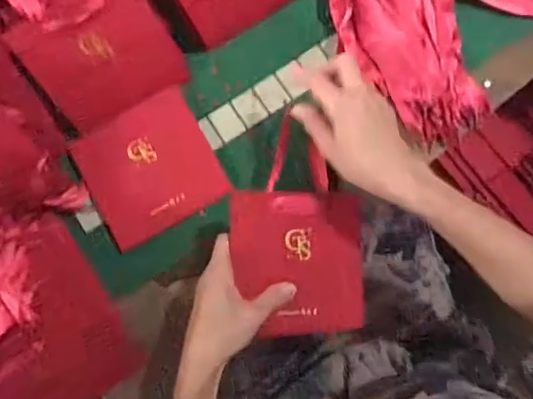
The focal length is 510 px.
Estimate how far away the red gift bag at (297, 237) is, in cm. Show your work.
Endpoints: (286, 114), (300, 335)
Actual size ≈ 22.1 cm
Apparent size = √((300 − 286)² + (335 − 114)²) = 221 px
Depth = focal length × actual size ÷ apparent size = 510 × 22.1 ÷ 221 = 51.0 cm
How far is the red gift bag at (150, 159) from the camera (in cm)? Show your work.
Endpoints: (94, 203), (207, 141)
Actual size ≈ 14.4 cm
Apparent size = √((207 − 94)² + (203 − 141)²) = 129 px
Depth = focal length × actual size ÷ apparent size = 510 × 14.4 ÷ 129 = 56.9 cm
